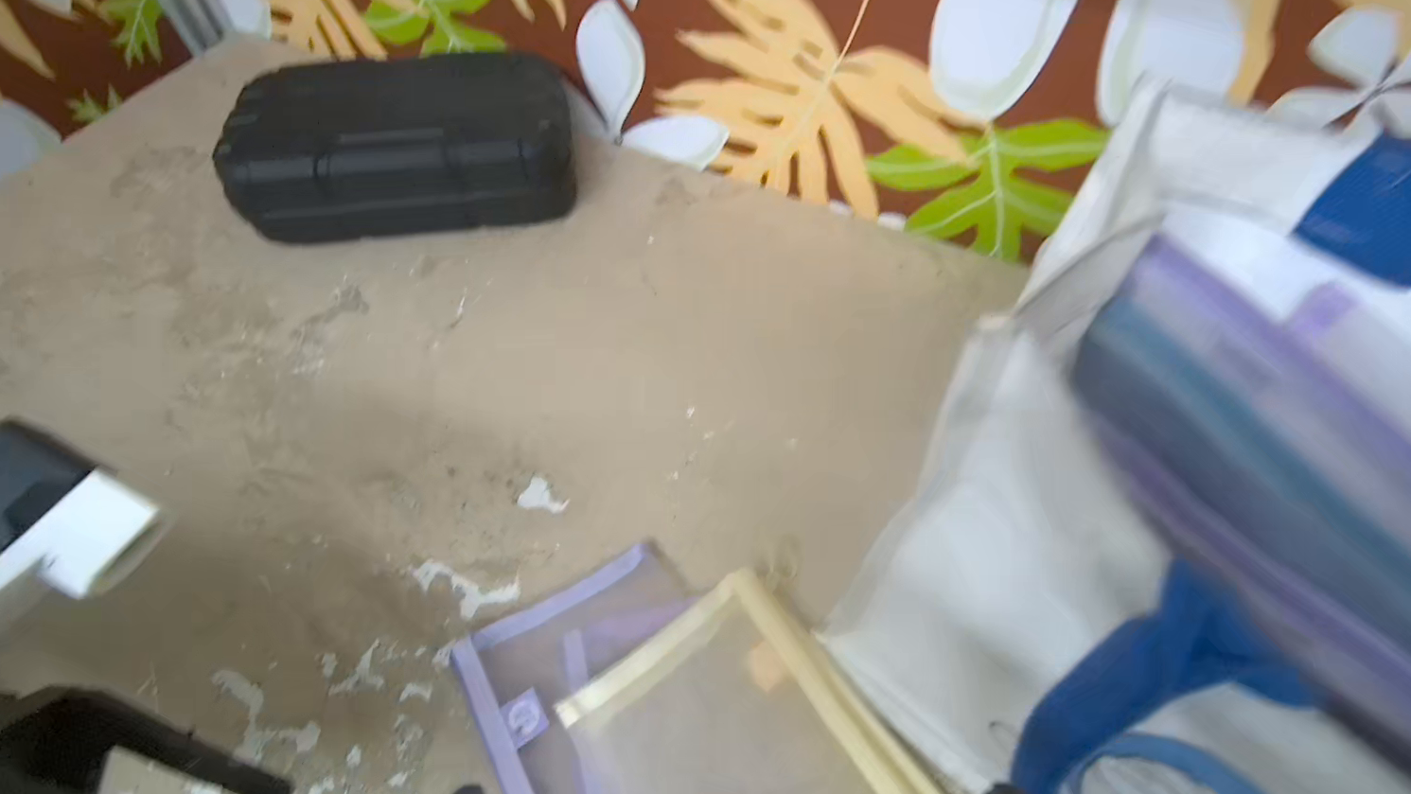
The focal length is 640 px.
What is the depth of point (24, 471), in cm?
18.4
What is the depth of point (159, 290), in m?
0.470
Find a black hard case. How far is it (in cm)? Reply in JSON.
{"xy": [355, 149], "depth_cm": 45.2}
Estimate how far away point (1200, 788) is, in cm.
17.2
